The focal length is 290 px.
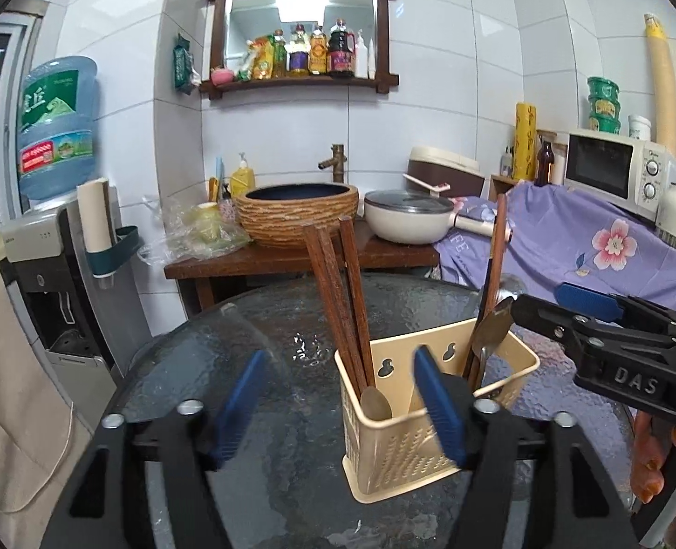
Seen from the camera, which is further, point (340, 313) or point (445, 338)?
point (445, 338)

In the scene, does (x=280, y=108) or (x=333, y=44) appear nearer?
(x=333, y=44)

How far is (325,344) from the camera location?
440 mm

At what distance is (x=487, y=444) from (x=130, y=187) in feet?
3.052

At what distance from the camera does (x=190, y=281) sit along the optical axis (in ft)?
2.855

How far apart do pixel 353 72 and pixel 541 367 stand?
1.053m

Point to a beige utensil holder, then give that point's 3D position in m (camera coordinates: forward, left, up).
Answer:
(400,446), at (0.161, -0.041, -0.113)

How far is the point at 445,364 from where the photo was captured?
0.759 ft

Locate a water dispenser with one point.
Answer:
(54,261)

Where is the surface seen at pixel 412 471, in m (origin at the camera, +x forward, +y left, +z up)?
(0.198, -0.063, -0.170)

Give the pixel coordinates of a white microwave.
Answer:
(615, 170)

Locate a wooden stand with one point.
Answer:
(294, 261)

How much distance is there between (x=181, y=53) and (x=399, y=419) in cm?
103.7

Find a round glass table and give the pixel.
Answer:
[256,335]

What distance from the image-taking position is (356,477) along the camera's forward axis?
0.208m

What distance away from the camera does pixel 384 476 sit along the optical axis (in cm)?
18.5

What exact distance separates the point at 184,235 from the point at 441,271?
0.751m

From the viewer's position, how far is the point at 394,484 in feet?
0.678

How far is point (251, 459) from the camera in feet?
0.831

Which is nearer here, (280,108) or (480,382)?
(480,382)

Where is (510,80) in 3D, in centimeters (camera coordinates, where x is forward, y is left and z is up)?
(96.3, -84.0, 95.0)

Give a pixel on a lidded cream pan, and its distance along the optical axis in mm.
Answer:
[407,216], 752 mm

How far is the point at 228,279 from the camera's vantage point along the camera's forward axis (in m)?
0.865
